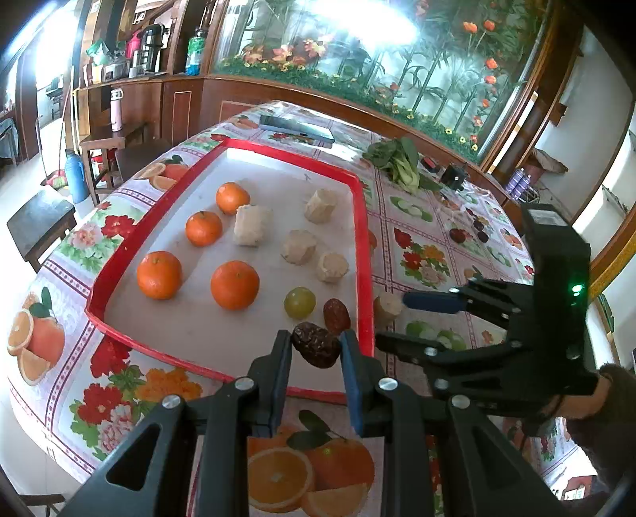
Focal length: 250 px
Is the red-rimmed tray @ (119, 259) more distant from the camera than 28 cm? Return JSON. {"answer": false}
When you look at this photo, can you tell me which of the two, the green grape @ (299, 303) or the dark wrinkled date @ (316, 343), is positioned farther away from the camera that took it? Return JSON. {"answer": "green grape"}
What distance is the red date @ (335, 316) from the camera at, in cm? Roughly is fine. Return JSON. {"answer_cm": 18}
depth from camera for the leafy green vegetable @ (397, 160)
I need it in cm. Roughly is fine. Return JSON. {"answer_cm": 42}
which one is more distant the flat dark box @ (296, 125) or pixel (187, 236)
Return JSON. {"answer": "flat dark box @ (296, 125)"}
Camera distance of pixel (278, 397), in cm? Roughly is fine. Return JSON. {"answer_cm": 8}
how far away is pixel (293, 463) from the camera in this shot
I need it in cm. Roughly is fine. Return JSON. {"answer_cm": 12}
